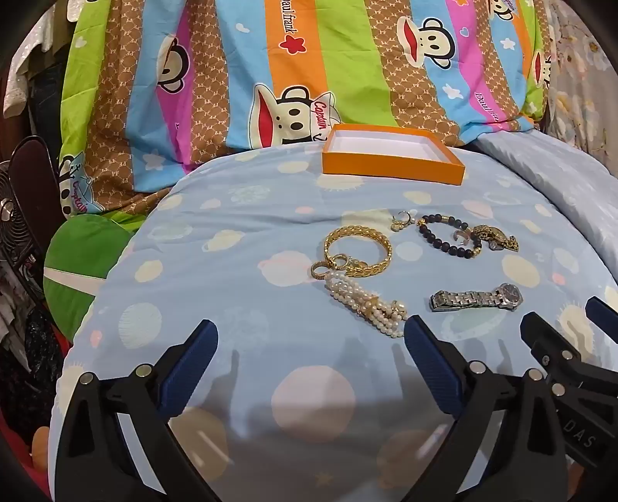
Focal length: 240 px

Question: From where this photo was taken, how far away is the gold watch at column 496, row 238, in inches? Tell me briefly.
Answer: Close to 7.4 inches.

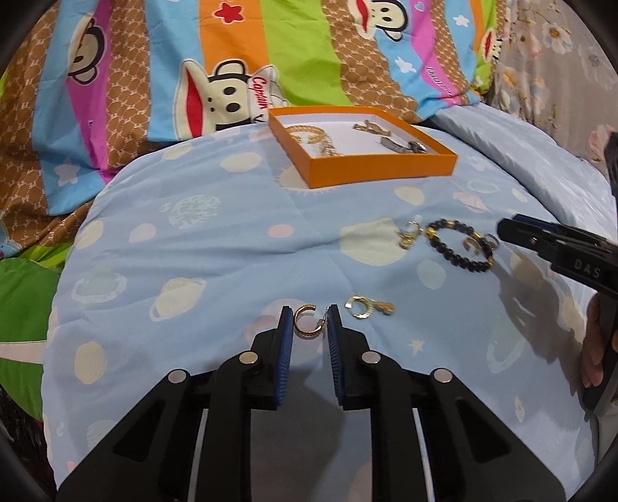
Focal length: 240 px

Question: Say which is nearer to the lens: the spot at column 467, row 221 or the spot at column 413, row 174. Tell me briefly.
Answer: Closer: the spot at column 467, row 221

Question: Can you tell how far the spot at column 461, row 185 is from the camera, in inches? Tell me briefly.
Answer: 9.8 inches or so.

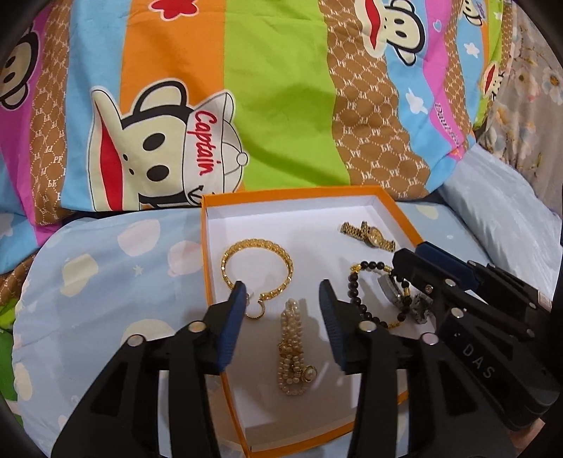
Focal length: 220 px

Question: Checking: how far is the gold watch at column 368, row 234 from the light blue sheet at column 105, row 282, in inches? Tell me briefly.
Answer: Roughly 10.2 inches in a straight line.

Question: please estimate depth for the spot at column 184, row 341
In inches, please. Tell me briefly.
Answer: Estimated at 2.6 inches.

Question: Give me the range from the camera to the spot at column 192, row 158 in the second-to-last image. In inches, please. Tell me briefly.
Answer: About 10.2 inches.

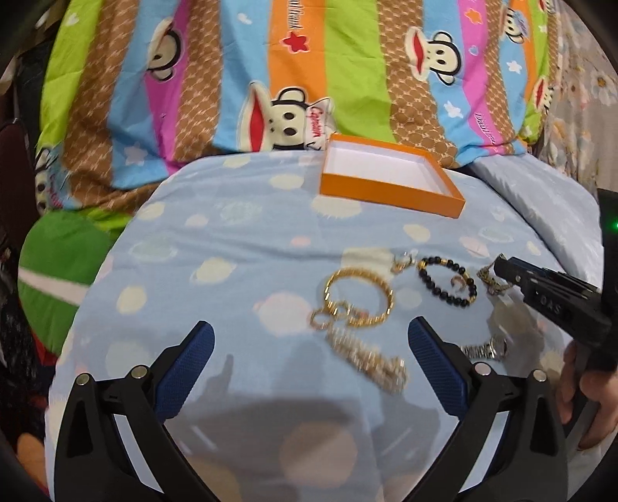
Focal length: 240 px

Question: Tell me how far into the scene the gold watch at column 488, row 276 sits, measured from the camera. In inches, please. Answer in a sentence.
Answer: I'd say 8.2 inches.

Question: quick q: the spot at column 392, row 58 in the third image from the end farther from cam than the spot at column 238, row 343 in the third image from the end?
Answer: yes

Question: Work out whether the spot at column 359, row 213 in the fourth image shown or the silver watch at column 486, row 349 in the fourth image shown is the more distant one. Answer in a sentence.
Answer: It would be the spot at column 359, row 213 in the fourth image shown.

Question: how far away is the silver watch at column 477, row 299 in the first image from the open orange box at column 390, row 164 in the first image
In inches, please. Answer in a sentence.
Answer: It comes to 8.4 inches.

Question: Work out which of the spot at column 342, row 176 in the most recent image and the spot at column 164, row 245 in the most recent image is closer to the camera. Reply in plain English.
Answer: The spot at column 164, row 245 in the most recent image, I think.

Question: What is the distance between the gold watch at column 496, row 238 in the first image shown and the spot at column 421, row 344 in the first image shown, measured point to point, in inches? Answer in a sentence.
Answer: I'd say 7.2 inches.

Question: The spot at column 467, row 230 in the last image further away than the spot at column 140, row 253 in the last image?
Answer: yes

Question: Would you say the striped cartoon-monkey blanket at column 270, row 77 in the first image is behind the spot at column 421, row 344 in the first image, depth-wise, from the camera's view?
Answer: yes

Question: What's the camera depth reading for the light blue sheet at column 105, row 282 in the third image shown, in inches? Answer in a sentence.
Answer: It's roughly 5.5 inches from the lens.

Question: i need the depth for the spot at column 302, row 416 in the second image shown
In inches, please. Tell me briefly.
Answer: About 3.9 inches from the camera.

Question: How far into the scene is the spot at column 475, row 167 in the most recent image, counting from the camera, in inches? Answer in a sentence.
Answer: It's 17.2 inches away.

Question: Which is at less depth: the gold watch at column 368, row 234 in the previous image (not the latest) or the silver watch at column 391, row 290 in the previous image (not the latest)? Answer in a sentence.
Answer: The silver watch is closer to the camera.

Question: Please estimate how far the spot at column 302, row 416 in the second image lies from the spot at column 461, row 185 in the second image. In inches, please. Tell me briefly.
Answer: roughly 11.8 inches

